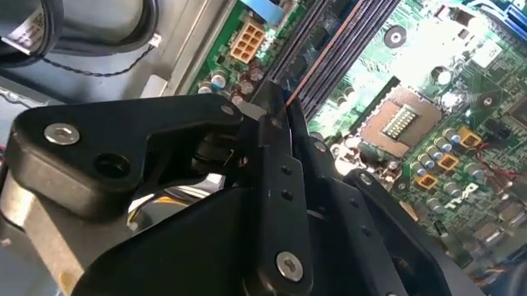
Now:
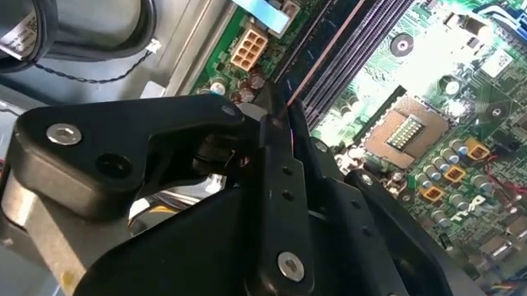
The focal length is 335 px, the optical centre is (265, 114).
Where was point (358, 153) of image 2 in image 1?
[355, 142]
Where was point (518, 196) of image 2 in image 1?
[510, 183]
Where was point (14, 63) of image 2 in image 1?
[23, 58]
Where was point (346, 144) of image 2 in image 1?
[343, 134]
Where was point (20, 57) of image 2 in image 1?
[28, 52]
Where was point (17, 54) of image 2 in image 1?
[25, 49]
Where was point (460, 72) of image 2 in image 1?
[452, 62]
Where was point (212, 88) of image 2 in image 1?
[212, 81]
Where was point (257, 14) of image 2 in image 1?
[256, 8]
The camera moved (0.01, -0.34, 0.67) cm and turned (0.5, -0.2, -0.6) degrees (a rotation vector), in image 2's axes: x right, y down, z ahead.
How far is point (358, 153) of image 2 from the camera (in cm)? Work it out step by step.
In image 1: (355, 142)
Lens distortion: small
With the camera's turn undone = (355, 142) rotated by (-0.5, 0.2, 0.6) degrees = (356, 146)
Parallax in y = 146 − 153 = -7 px, too small to triangulate
Depth ≈ 19.7 cm
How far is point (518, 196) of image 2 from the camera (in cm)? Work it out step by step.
In image 1: (510, 183)
Lens distortion: small
With the camera's turn undone = (510, 183) rotated by (-0.5, 0.2, 0.6) degrees = (512, 189)
Parallax in y = 189 − 196 = -7 px, too small to triangulate
Depth ≈ 22.0 cm
